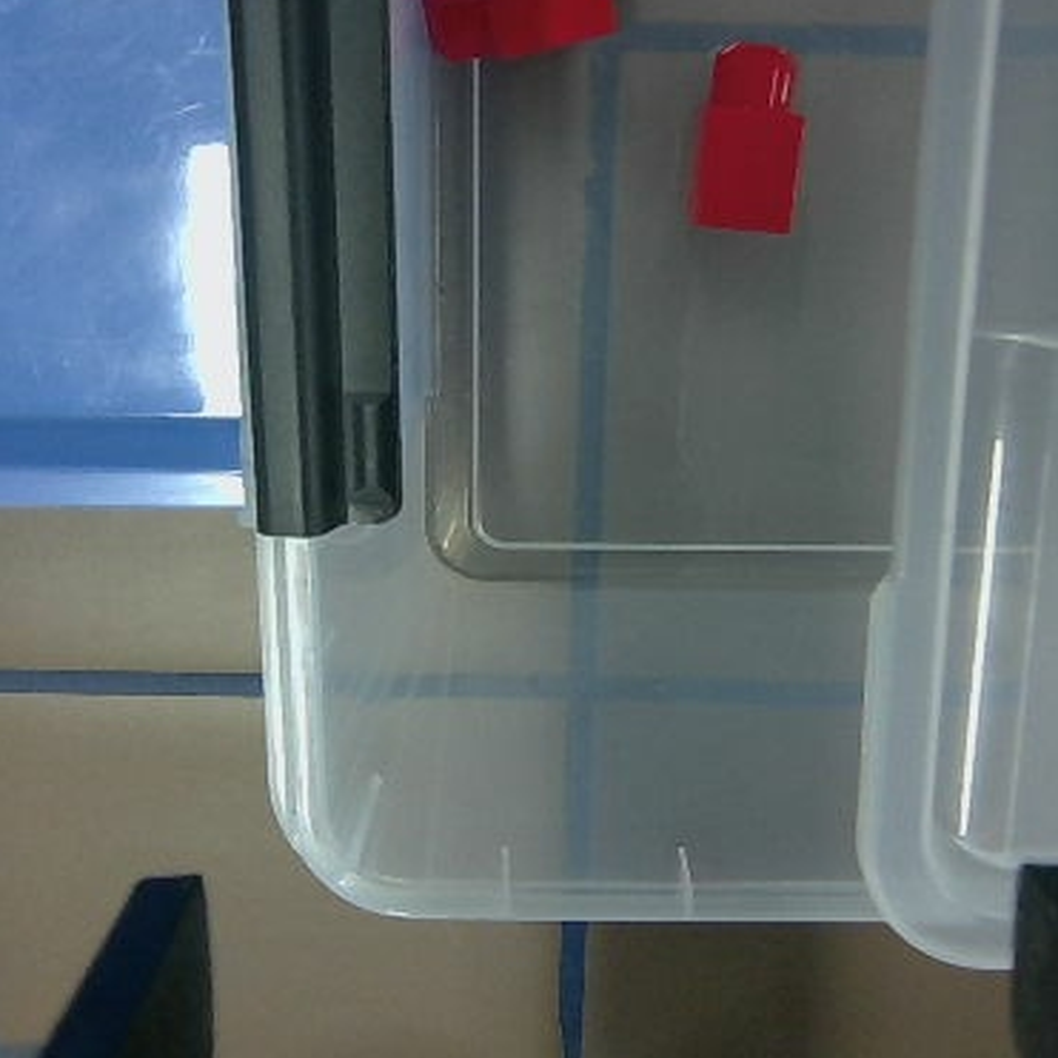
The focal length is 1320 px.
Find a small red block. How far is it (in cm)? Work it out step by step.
Pixel: (751, 149)
Edge pixels: (740, 228), (762, 47)
Apparent span = √((762 - 740)² + (228 - 47)²) = 182 px
Actual span ≈ 5.7 cm
Depth = focal length · actual span / apparent span = 1320 · 5.7 / 182 = 41.3 cm
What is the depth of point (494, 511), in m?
0.477
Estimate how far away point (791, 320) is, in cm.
46.1
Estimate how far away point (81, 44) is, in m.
0.440
